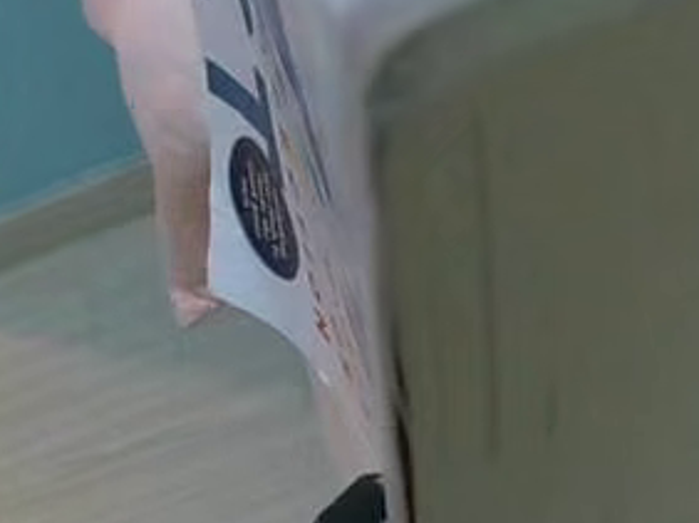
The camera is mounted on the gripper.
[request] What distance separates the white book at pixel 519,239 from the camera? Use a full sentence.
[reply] From the lens, the white book at pixel 519,239 is about 5.0cm away.
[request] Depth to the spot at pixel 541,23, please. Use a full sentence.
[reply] The spot at pixel 541,23 lies at roughly 4.7cm from the camera.
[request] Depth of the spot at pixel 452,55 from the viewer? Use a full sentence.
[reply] The spot at pixel 452,55 appears at a camera distance of 4.7cm.
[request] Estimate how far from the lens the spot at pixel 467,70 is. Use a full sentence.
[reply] The camera is separated from the spot at pixel 467,70 by 4.7cm.
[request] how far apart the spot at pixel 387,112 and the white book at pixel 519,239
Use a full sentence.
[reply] The distance separating the spot at pixel 387,112 and the white book at pixel 519,239 is roughly 0.9cm.
